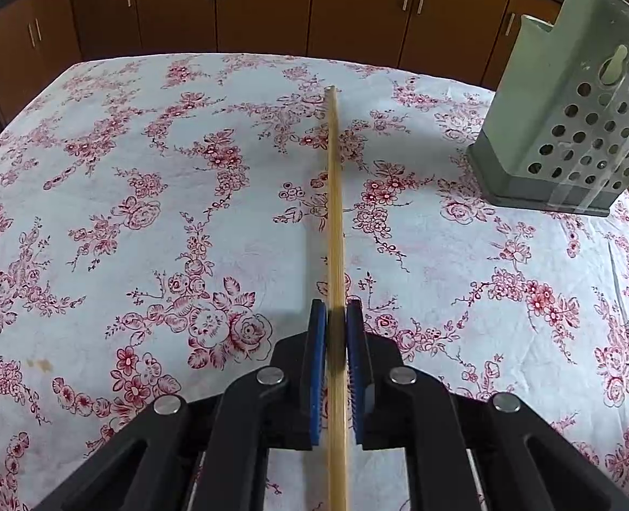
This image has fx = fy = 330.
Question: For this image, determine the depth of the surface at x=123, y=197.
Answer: 15.6 centimeters

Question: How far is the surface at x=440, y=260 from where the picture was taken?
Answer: 14.9 centimeters

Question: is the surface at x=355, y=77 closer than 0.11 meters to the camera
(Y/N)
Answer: N

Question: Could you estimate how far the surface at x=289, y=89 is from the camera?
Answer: 22.1 centimeters

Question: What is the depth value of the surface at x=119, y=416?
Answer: 9.8 centimeters

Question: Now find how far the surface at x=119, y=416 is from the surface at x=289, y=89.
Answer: 22.5 centimeters

